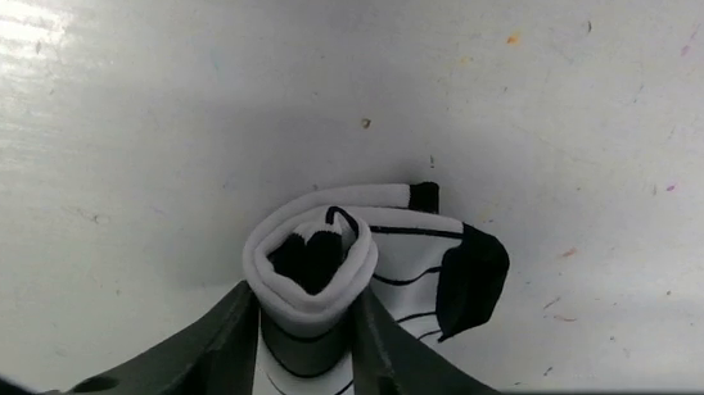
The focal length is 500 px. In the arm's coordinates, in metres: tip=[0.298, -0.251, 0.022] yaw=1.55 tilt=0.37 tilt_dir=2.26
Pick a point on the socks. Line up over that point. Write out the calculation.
Socks: at (308, 295)
Where the gripper would land: (305, 293)
Gap right in the image ~ -0.003 m
Gap up in the image ~ 0.015 m
Image right, in the arm's axes = (cos(yaw), sin(yaw)) = (cos(1.55), sin(1.55)) = (0.021, 1.000)
Image up, in the arm's axes = (-sin(yaw), cos(yaw)) = (-1.000, 0.021)
Move = gap right * image right + gap up * image up = -0.003 * (0.021, 1.000) + 0.015 * (-1.000, 0.021) = (-0.015, -0.003) m
New position = tip + move = (0.298, -0.251) + (-0.015, -0.003) = (0.283, -0.254) m
Length of the move = sqrt((-0.015)**2 + (-0.003)**2) = 0.015 m
Lined up before the move (within 0.02 m)? 0.015 < 0.02, so yes
